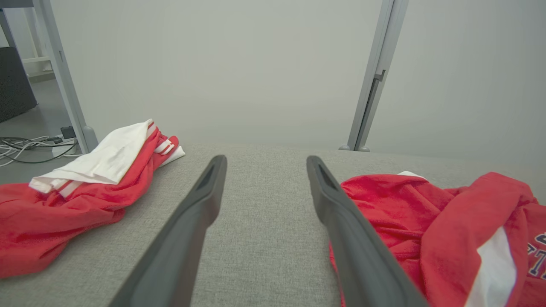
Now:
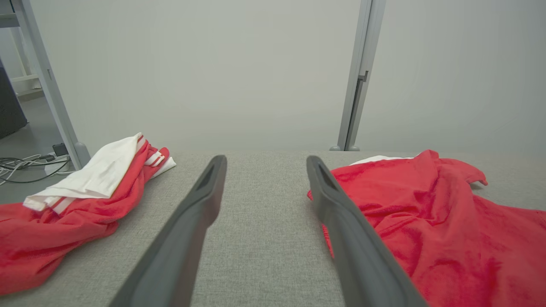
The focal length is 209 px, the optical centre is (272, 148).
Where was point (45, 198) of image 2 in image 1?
[51, 181]
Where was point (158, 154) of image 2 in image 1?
[168, 142]
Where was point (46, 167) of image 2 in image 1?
[53, 149]
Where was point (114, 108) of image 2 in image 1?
[123, 93]
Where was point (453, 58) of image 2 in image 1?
[474, 62]
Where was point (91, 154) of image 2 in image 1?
[99, 138]
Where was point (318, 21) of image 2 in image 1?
[337, 15]
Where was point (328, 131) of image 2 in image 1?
[338, 130]
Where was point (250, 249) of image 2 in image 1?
[261, 246]
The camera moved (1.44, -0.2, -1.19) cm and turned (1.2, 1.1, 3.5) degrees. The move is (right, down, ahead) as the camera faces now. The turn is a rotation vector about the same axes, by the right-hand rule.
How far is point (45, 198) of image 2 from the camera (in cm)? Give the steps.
In image 1: (51, 181)
Lens distortion: too large to triangulate
Estimated depth: about 23.4 cm
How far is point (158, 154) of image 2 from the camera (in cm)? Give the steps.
In image 1: (168, 142)
Lens distortion: small
Corrected for the turn = (168, 142) rotated by (-1.2, -1.1, -3.5) degrees = (163, 153)
Shift in x = 163 - 158 = 5 px, too small to triangulate
Estimated depth: about 36.3 cm
